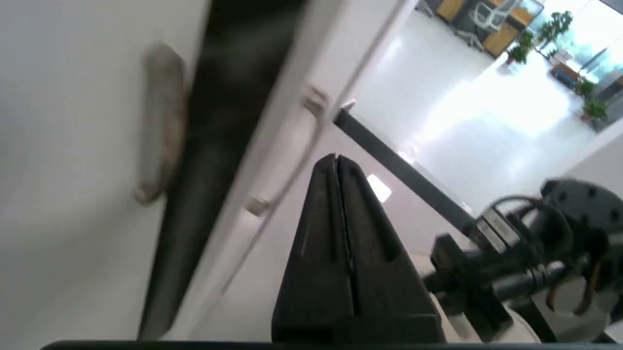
The depth gap between the spot at [481, 292] and the farther spot at [446, 210] is 141.8 centimeters.
In this image, the depth of the spot at [453, 263] is roughly 32.6 centimeters.
The z-distance from the camera to the spot at [527, 261] is 26.5 centimeters.
